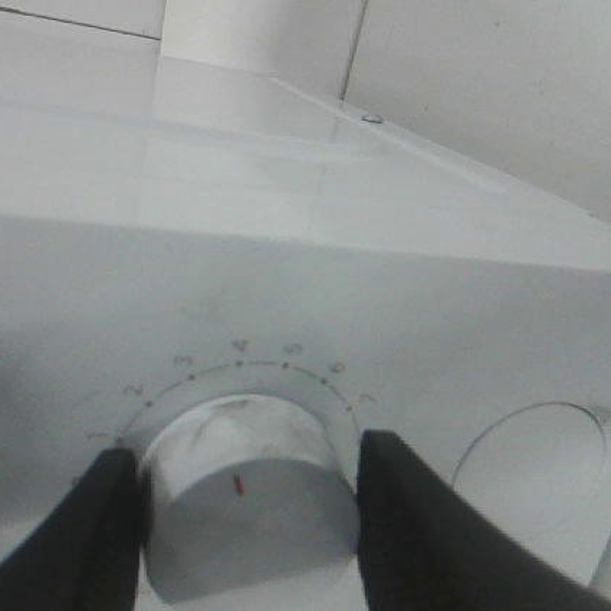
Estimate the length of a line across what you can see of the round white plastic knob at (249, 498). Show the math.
Real size ≈ 3.3 cm
Edges: (144, 549), (336, 456)
Apparent size = √((336 − 144)² + (549 − 456)²) = 213 px
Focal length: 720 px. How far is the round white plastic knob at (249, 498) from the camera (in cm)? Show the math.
Depth = focal length × real size / apparent size = 720 × 3.3 / 213 = 11.2 cm
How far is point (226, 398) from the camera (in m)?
0.12
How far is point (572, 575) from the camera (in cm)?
15.8
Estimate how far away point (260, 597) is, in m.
0.12
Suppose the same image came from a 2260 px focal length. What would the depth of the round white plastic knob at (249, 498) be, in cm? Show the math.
Depth = focal length × real size / apparent size = 2260 × 3.3 / 213 = 35.0 cm
